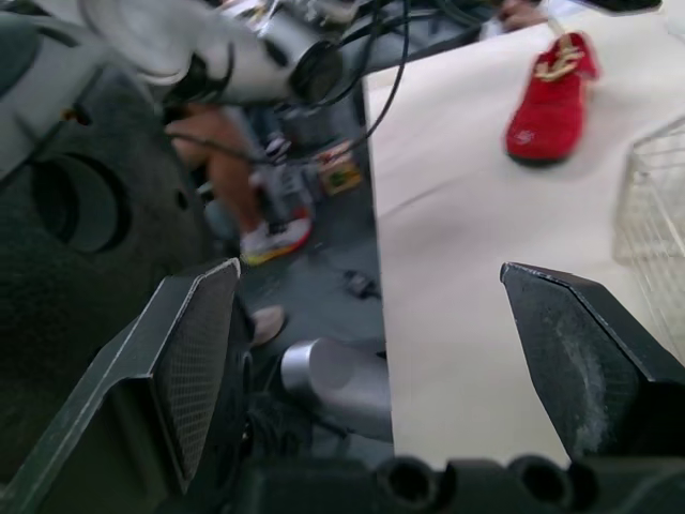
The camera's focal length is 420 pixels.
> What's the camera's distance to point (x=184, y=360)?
2.8 inches
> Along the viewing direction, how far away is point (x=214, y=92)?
13.6 inches
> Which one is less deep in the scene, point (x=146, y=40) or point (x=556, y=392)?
Point (x=556, y=392)
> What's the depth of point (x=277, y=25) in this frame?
14.2 inches
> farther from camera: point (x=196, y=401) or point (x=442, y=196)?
Point (x=442, y=196)
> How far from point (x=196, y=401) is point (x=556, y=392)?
2.7 inches
